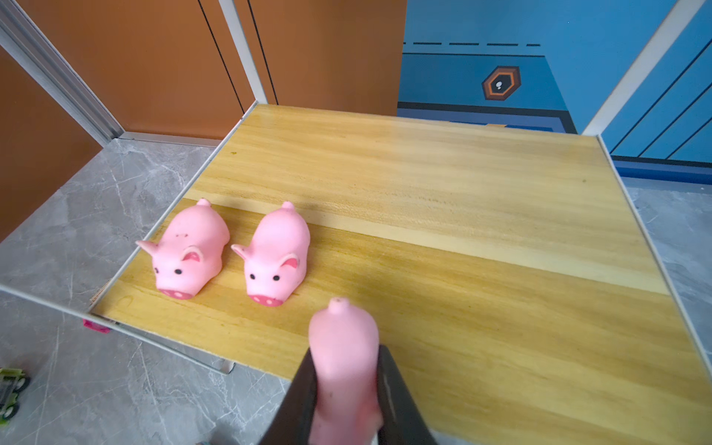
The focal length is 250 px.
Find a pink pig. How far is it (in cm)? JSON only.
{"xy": [186, 254], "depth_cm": 12.1}
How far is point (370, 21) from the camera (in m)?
0.313
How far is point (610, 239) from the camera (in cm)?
14.0
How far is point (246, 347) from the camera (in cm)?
12.2
